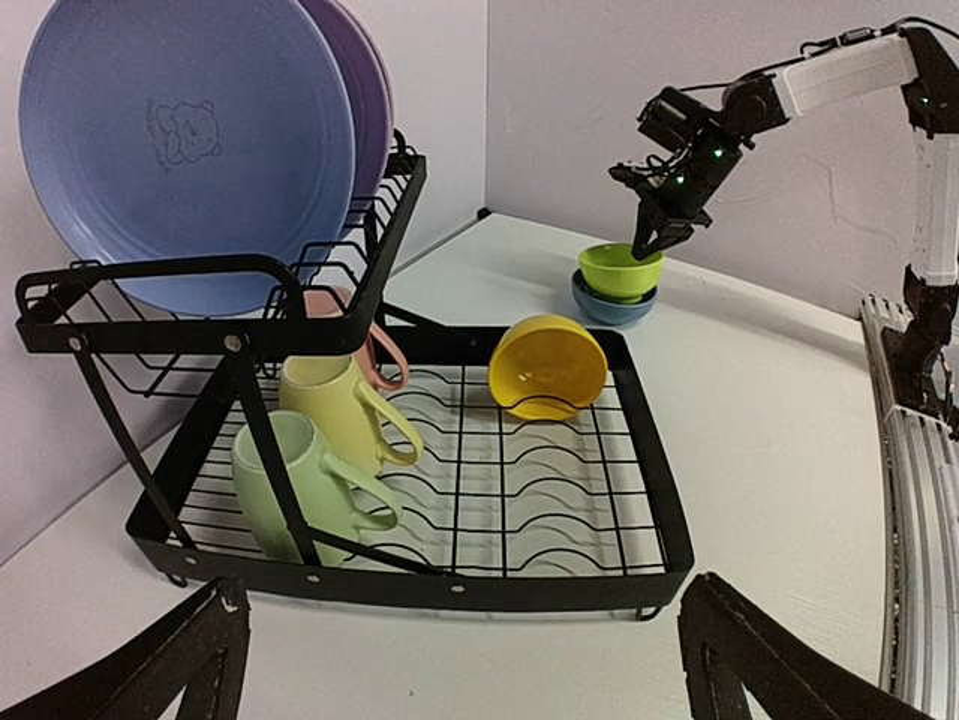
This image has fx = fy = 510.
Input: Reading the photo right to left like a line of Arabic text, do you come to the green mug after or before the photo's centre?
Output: After.
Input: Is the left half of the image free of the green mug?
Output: No.
